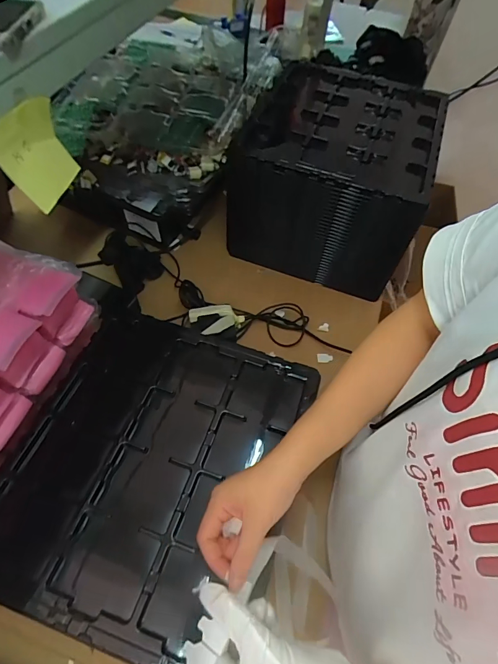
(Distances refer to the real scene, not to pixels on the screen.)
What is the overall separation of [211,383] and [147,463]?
131 mm

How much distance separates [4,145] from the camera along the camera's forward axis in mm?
303

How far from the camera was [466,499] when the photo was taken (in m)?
0.235

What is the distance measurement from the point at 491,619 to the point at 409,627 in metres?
0.094

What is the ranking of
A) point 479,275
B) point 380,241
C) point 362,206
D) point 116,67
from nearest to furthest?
1. point 479,275
2. point 362,206
3. point 380,241
4. point 116,67

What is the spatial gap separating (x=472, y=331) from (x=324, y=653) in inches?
11.29

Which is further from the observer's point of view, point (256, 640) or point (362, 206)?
point (362, 206)

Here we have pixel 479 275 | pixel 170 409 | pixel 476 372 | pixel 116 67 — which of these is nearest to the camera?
pixel 476 372

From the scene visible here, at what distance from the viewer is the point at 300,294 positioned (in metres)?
0.746

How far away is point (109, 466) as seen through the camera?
0.456 m

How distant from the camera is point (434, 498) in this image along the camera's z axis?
26.8cm

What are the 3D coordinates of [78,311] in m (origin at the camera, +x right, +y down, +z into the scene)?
(-0.260, -0.032, 0.569)

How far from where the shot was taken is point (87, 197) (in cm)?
72.1

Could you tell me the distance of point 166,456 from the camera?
468 mm

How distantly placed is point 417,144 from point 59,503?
0.767 meters

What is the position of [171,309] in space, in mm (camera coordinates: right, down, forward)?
(-148, -43, 711)

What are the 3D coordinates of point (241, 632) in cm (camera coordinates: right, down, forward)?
(-0.6, 24.8, 30.7)

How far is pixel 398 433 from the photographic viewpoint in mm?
323

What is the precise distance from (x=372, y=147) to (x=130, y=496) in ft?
2.120

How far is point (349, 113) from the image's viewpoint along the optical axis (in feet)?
2.234

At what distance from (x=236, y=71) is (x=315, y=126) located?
302mm

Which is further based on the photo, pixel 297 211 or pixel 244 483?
pixel 297 211

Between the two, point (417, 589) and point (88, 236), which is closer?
point (417, 589)
